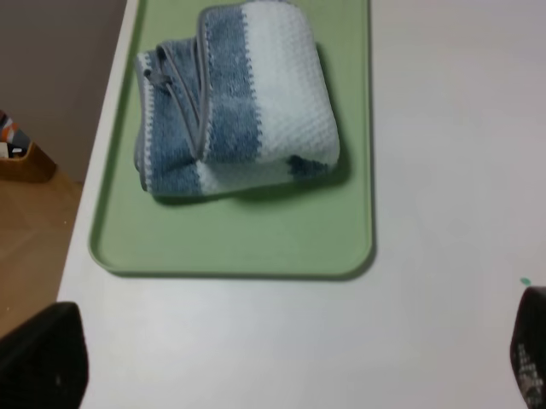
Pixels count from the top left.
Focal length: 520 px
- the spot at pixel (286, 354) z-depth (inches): 17
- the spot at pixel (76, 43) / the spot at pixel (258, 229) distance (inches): 23
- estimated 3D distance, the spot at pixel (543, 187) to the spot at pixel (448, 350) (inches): 7
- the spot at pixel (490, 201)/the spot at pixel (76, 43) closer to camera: spot at pixel (490, 201)
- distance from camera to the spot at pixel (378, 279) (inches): 18
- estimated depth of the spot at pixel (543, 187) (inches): 19
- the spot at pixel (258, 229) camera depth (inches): 19
